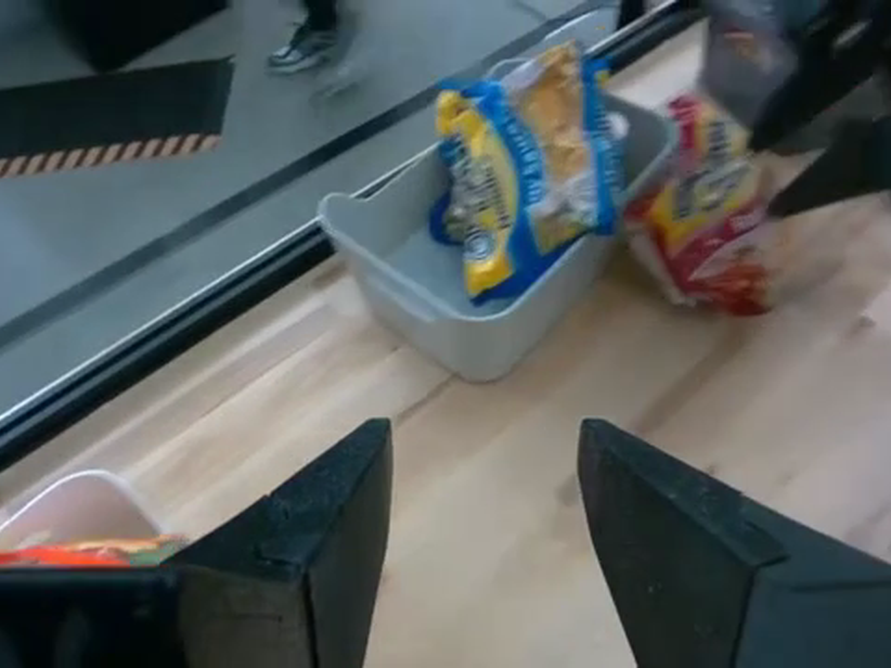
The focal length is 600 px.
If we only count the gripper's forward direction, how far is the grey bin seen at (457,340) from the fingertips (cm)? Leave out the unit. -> 22.1
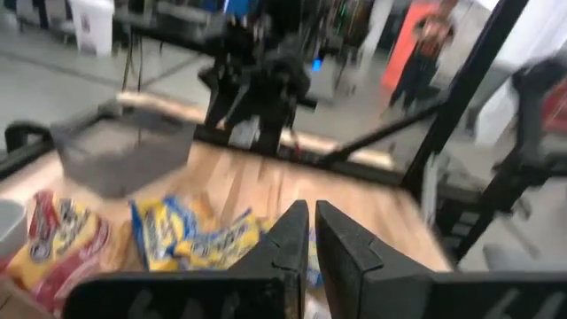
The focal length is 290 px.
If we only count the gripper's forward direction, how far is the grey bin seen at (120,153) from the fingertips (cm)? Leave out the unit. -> 30.9
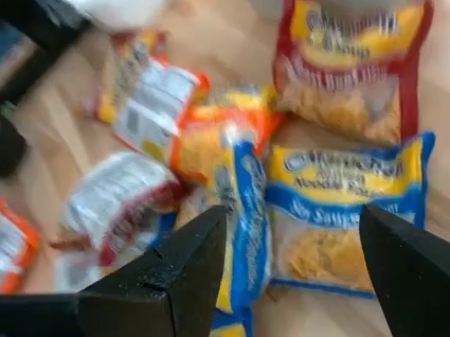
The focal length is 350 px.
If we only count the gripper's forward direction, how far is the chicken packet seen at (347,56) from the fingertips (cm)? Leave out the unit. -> 16.2
